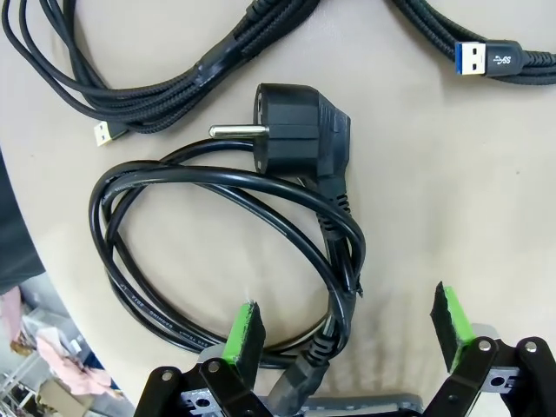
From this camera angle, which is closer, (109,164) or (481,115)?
(481,115)

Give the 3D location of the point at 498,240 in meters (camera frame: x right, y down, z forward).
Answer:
(0.116, 0.014, 0.138)

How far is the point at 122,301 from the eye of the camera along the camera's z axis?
199 mm

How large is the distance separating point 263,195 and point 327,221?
0.133ft

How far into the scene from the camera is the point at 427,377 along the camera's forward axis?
0.184 metres

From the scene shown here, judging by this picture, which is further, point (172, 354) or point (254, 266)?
point (172, 354)

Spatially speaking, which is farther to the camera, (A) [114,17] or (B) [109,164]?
(B) [109,164]

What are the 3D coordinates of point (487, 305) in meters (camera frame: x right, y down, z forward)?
(0.125, 0.055, 0.154)

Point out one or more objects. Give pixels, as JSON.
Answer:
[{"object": "power cord", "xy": [347, 261]}]

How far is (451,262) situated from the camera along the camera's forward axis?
149 mm

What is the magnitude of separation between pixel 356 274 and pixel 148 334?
17.3 cm

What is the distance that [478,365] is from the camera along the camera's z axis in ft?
0.236

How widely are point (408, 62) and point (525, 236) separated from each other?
4.38 inches

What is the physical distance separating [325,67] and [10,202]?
0.918ft

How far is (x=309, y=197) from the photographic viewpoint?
118mm

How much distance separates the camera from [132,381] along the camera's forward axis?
26.3cm

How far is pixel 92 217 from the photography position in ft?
0.527

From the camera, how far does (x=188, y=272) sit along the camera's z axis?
0.185 m
